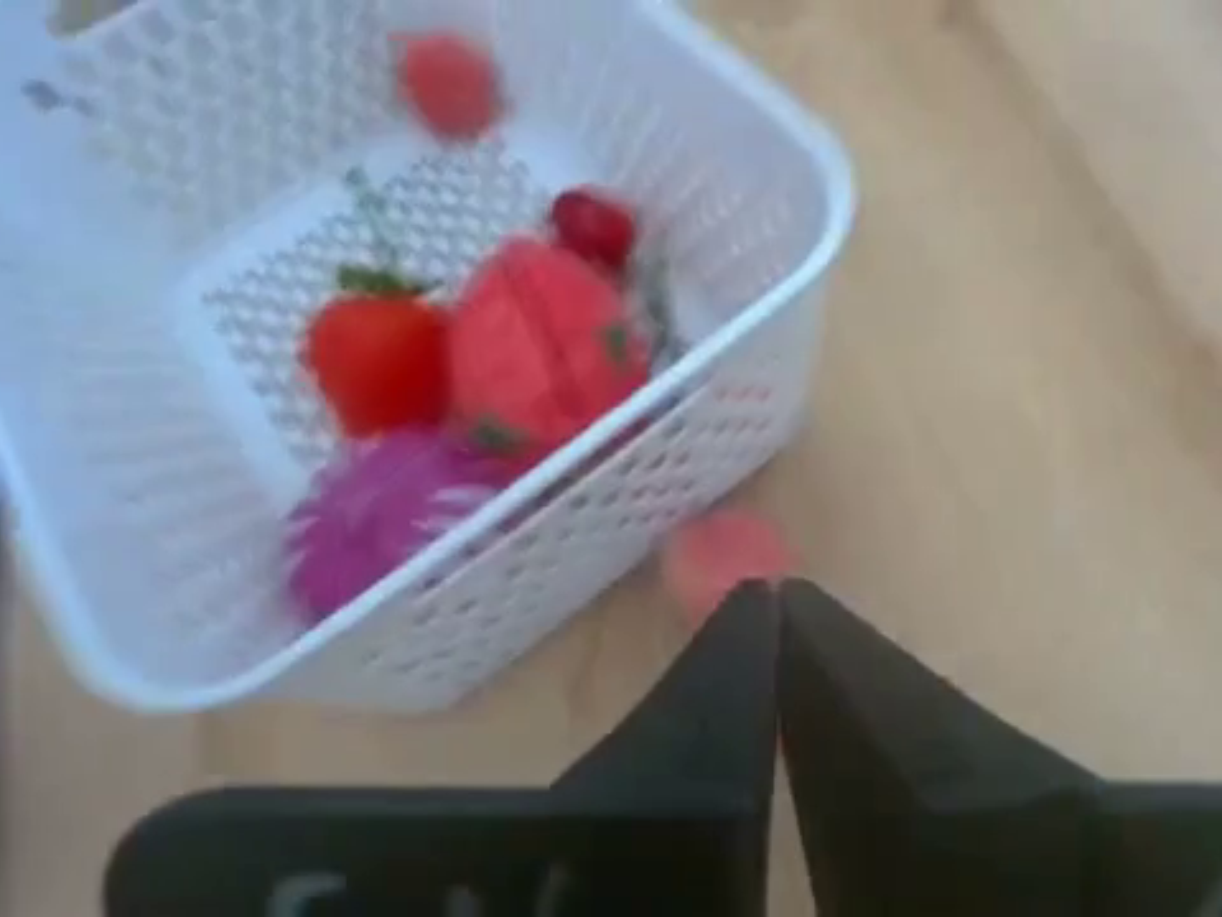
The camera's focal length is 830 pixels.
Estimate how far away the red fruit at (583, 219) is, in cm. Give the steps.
True size ≈ 2.5 cm
Opposite edges: (552, 204), (632, 244)
Size in the image = √((632 - 552)² + (244 - 204)²) = 89 px
Distance from the camera = focal length × true size / size in the image = 830 × 2.5 / 89 = 23.3 cm
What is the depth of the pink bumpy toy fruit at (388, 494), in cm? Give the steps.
True size ≈ 4.9 cm
Opposite edges: (292, 564), (459, 444)
Size in the image = √((459 - 292)² + (564 - 444)²) = 206 px
Distance from the camera = focal length × true size / size in the image = 830 × 4.9 / 206 = 19.7 cm
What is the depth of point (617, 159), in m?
0.23
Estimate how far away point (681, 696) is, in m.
0.07
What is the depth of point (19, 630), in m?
0.22
